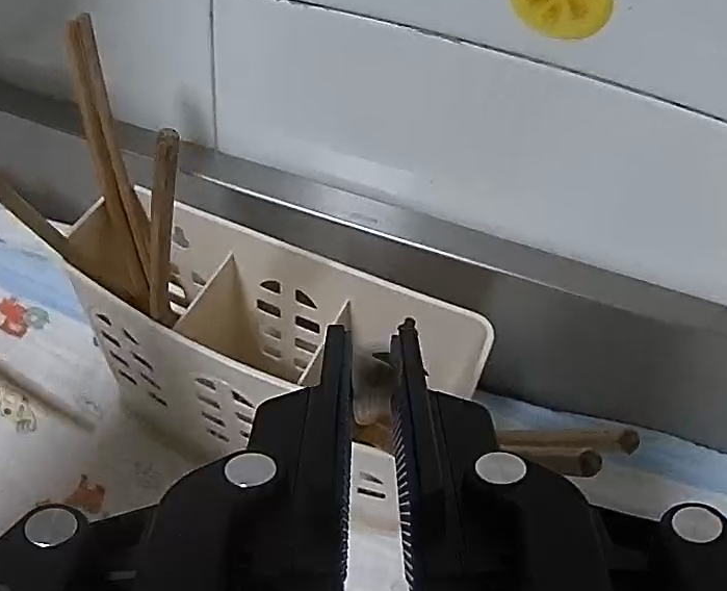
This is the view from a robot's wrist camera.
1. What distance separates the surface at 405,361 from the surface at 66,424?
A) 71 cm B) 154 cm C) 15 cm D) 33 cm
D) 33 cm
2. What distance separates the surface at 421,399 from the surface at 201,330?
A) 85 cm B) 55 cm C) 23 cm D) 36 cm
C) 23 cm
3. What distance separates the surface at 572,90 from the surface at 515,566?
A) 49 cm B) 92 cm C) 26 cm D) 14 cm
C) 26 cm
4. Give me the range from the camera to the surface at 201,330.
A) 14 cm B) 31 cm
B) 31 cm
5. What depth does the camera see the surface at 694,120 at?
A) 27 cm B) 42 cm
A) 27 cm
6. Can you tell how far the surface at 66,424 is from the camera?
A) 37 cm B) 21 cm
A) 37 cm
7. Is the surface at 421,399 set back farther from the camera than the surface at 515,566?
A) No B) Yes
B) Yes
8. I want to know how far the surface at 572,90 is from the camera.
A) 13 cm B) 19 cm C) 28 cm
C) 28 cm
